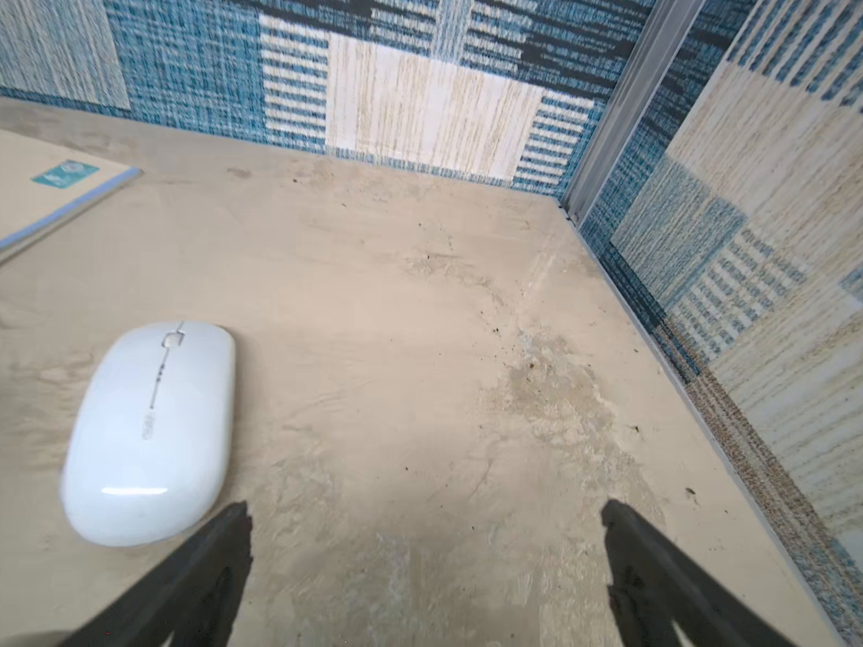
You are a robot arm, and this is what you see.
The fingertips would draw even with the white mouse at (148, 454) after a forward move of 1.9 inches.
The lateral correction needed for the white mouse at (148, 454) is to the left.
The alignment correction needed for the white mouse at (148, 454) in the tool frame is 4.6 inches to the left and 1.0 inches down.
